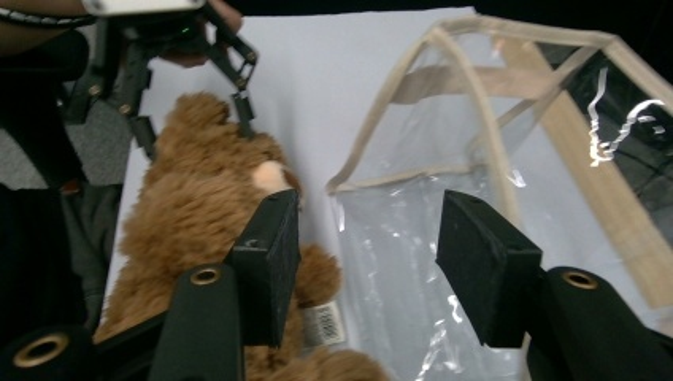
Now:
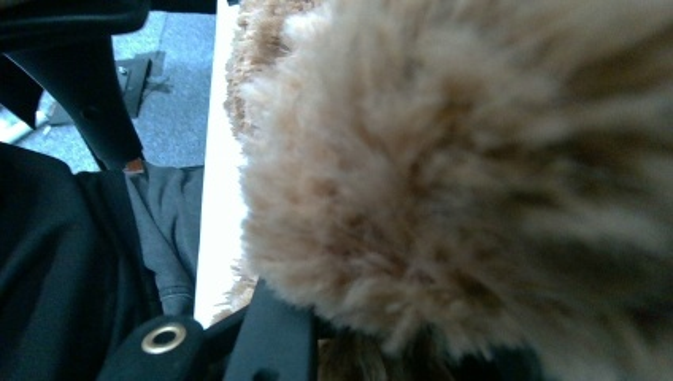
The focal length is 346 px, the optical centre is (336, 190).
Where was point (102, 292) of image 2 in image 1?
[33, 293]
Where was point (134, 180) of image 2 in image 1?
[69, 199]
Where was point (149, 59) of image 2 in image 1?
hidden
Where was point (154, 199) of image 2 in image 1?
[87, 215]
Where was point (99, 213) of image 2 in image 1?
[34, 228]
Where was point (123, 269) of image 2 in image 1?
[53, 274]
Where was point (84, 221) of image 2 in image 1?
[21, 235]
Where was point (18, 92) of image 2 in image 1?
out of view
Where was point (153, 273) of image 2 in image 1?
[80, 278]
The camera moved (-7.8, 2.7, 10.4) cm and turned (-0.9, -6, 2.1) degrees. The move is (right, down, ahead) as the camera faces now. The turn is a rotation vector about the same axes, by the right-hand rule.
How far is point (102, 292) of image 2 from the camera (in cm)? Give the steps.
Match in image 1: (33, 293)
Lens distortion: small
With the camera's turn undone = (33, 293) rotated by (0.9, 6, -2.1) degrees = (96, 289)
Parallax in x = 96 - 102 = -6 px, too small to triangulate
Estimated depth ≈ 28.8 cm
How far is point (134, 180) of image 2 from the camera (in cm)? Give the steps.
Match in image 1: (69, 199)
Lens distortion: small
With the camera's turn undone = (69, 199) rotated by (0.9, 6, -2.1) degrees = (123, 202)
Parallax in y = 202 - 180 = 22 px
Pixels from centre = 202 - 190 = 12 px
Depth = (focal length * move down - pixels from centre * move ahead) / parallax = (346 * 2.7 - 12 * 10.4) / 22 = (934.2 - 124.8) / 22 = 809.4 / 22 = 36.8 cm
